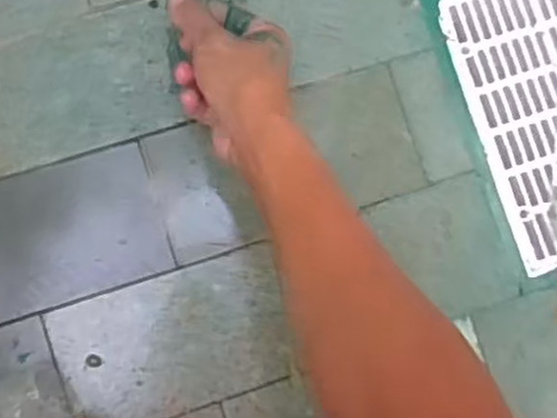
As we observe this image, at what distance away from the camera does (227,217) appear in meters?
0.554

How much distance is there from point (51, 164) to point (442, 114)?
300mm

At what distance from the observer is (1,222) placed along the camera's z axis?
53.3 cm

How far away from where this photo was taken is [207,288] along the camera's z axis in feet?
1.802

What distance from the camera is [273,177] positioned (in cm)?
42.9

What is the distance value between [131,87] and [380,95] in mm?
191

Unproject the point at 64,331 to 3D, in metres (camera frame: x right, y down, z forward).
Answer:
(-0.157, 0.089, 0.535)

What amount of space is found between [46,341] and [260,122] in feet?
0.775

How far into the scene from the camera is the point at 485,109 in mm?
590

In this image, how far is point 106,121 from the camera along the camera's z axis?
0.548 metres

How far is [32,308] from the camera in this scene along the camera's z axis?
0.534 m

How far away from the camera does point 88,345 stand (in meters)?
0.536

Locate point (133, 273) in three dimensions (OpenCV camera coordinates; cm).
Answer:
(-10.7, 4.8, 54.1)

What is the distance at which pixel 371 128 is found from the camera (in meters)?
0.577

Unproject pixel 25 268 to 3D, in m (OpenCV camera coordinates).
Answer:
(-0.185, 0.044, 0.535)
